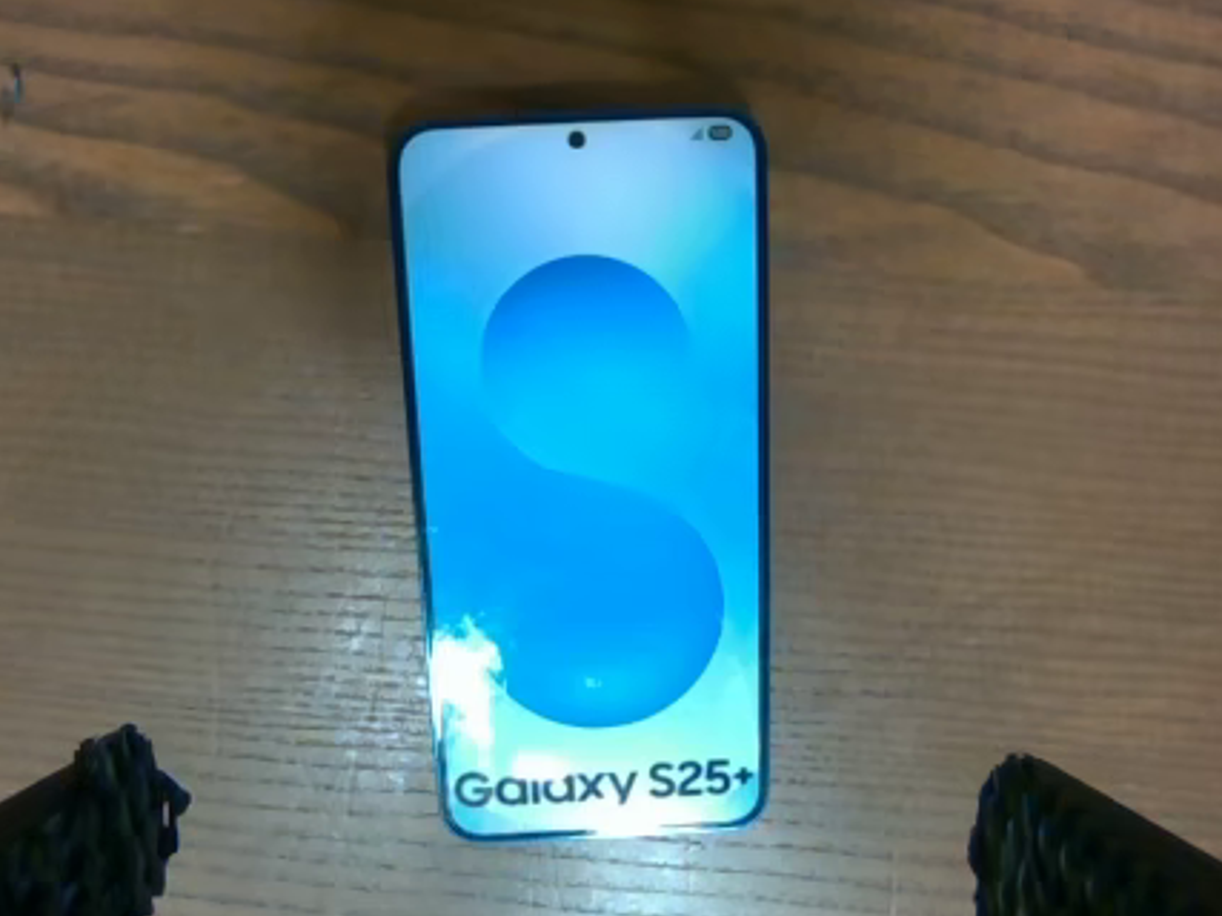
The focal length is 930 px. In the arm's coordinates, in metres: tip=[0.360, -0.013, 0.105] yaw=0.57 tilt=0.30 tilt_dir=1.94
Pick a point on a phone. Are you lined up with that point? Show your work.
Phone: pixel (579, 221)
Spot straight below the gripper: (537, 557)
Gap right in the picture ≈ 0.009 m
Gap up in the picture ≈ 0.069 m
Picture right, in the arm's axes = (cos(yaw), sin(yaw)) = (cos(0.57), sin(0.57)) = (0.842, 0.540)
Picture up, in the arm's axes = (-sin(yaw), cos(yaw)) = (-0.540, 0.842)
Move = gap right × picture right + gap up × picture up = 0.009 × (0.842, 0.540) + 0.069 × (-0.540, 0.842) = (-0.030, 0.063) m
New position = tip + move = (0.360, -0.013) + (-0.030, 0.063) = (0.330, 0.050) m
Distance to move = √((-0.030)² + 0.063²) = 0.070 m
Lined up (within 0.02 m)? 0.070 ≥ 0.02, so no
